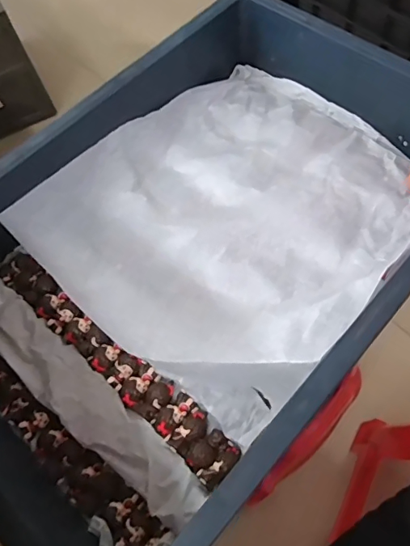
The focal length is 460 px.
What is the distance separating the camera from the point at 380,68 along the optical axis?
0.51 metres

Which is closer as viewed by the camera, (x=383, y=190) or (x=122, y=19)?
(x=383, y=190)

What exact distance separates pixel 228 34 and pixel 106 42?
53.22 inches

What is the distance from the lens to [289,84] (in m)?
0.63

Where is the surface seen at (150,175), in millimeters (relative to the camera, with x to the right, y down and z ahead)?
(-66, -121, 569)

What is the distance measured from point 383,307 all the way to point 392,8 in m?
1.06

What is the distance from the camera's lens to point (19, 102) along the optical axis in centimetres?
130.8

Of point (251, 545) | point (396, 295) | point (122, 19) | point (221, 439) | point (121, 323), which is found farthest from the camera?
point (122, 19)

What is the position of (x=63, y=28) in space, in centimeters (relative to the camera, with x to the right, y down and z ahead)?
(-50.6, -88.7, 169.3)

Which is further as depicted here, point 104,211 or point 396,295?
point 104,211

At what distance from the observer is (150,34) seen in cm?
185.0

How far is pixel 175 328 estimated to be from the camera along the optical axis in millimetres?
463

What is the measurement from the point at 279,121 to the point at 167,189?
0.17 metres

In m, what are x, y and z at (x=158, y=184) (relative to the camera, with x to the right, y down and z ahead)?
(-0.054, -0.108, 0.561)

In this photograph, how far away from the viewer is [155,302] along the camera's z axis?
48.5 centimetres

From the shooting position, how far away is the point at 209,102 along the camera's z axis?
0.62 m

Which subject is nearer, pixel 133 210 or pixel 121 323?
pixel 121 323

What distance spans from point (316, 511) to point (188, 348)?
57.1 centimetres

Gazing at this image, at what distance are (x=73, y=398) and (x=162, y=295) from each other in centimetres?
13.2

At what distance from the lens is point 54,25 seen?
167.1 centimetres

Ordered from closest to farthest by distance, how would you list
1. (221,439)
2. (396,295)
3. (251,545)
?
(396,295), (221,439), (251,545)

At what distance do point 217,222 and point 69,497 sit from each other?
30.7 cm

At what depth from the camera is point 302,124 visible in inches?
22.74
